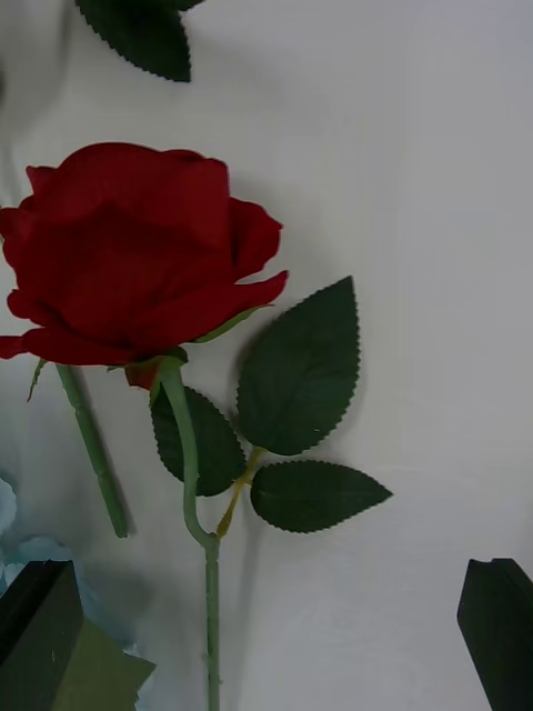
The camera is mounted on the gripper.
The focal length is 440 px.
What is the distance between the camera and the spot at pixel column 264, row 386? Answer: 177 mm
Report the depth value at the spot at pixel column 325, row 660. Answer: 204 mm
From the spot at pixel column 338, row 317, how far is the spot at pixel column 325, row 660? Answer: 163 mm
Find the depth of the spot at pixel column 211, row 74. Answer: 160 mm
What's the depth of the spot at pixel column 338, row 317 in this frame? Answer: 171 mm
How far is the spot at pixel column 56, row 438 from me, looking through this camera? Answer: 196 mm
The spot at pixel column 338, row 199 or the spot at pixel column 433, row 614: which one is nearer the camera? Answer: the spot at pixel column 338, row 199
